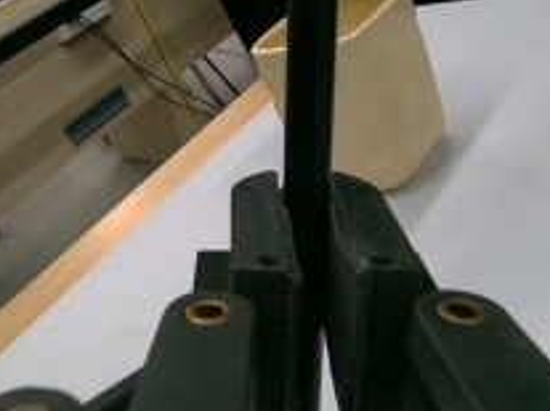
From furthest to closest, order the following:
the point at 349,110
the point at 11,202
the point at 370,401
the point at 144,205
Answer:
the point at 11,202 → the point at 144,205 → the point at 349,110 → the point at 370,401

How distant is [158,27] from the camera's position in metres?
1.612

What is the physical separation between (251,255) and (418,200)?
29.8 centimetres

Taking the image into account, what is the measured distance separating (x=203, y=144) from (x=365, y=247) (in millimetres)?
524

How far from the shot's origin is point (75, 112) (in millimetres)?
1497

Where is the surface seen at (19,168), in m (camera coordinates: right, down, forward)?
(-0.647, -0.095, 1.420)

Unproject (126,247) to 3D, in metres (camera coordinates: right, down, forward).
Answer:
(-0.117, 0.033, 0.446)

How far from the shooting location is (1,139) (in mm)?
1373

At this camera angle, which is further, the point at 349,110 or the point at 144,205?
the point at 144,205

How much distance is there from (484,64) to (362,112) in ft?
0.567

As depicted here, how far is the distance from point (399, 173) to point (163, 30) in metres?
1.411

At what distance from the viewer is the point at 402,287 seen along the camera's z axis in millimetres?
70

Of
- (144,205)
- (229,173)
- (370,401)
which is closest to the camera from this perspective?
(370,401)

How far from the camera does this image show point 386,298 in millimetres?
70

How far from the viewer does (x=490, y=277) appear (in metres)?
0.290

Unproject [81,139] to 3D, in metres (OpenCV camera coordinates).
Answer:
(-0.526, -0.180, 1.527)

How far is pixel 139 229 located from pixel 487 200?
264mm

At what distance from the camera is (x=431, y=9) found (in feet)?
1.915

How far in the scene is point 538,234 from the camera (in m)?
0.300

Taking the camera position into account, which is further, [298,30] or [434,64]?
[434,64]

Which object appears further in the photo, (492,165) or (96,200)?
(96,200)

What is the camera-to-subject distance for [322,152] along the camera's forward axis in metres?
0.085

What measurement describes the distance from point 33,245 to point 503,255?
1.858m
